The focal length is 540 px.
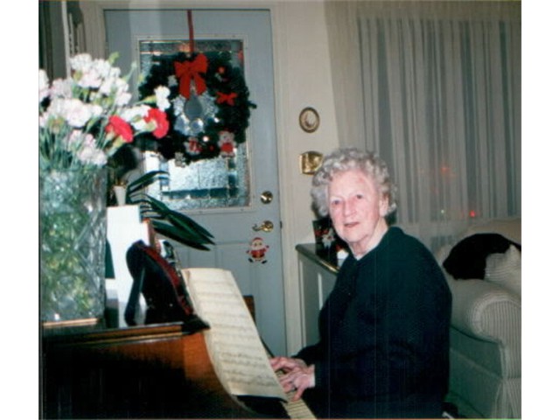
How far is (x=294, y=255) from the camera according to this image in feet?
11.3

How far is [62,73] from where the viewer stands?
1.71 metres

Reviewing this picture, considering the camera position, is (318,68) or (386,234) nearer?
(386,234)

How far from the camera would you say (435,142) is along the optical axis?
3.45 metres

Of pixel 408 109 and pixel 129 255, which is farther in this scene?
pixel 408 109

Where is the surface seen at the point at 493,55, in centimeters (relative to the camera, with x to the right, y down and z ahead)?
(135, -97, 343)

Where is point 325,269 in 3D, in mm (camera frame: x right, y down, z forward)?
(245, 315, 2900)

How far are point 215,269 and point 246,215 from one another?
2.23 m

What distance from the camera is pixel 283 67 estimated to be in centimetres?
332

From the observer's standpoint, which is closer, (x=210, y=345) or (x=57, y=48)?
(x=210, y=345)

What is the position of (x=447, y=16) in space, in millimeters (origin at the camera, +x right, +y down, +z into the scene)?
(1042, -1205, 3381)

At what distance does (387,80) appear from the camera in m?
3.38

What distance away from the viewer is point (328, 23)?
3.31m

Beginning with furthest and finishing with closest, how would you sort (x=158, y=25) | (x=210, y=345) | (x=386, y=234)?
(x=158, y=25) > (x=386, y=234) > (x=210, y=345)

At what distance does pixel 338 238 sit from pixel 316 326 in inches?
21.8

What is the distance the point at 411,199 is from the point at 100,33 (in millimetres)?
2100

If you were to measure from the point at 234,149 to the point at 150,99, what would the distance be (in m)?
2.34

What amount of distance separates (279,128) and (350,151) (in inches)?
76.3

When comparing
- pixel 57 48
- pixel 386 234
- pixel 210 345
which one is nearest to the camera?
pixel 210 345

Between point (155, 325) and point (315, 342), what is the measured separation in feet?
8.12

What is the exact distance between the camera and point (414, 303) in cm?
123

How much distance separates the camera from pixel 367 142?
3379 mm

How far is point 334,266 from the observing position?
110 inches
